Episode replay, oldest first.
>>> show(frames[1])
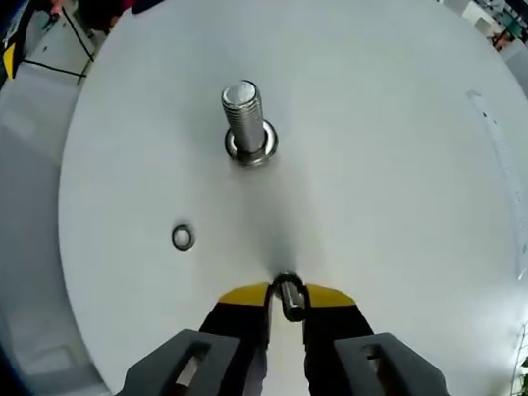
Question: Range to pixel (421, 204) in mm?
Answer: 137 mm

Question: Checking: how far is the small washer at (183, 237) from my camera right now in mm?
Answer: 141 mm

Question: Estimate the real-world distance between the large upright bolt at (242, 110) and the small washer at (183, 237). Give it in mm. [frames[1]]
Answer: 99 mm

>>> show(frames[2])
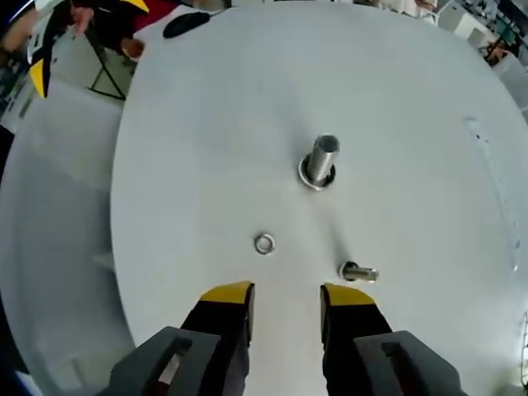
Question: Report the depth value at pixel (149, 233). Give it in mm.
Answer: 198 mm

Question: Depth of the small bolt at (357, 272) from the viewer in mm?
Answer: 144 mm

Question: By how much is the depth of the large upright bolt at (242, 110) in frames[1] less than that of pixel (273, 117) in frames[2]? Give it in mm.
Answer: 140 mm

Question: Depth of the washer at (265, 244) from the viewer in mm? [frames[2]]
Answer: 188 mm

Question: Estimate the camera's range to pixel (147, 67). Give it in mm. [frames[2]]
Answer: 290 mm

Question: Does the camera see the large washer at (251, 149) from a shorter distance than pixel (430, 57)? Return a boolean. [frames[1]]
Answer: true

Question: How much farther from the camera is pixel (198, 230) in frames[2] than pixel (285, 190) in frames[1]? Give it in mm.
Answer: 52 mm

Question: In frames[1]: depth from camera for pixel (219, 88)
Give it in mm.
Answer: 166 mm

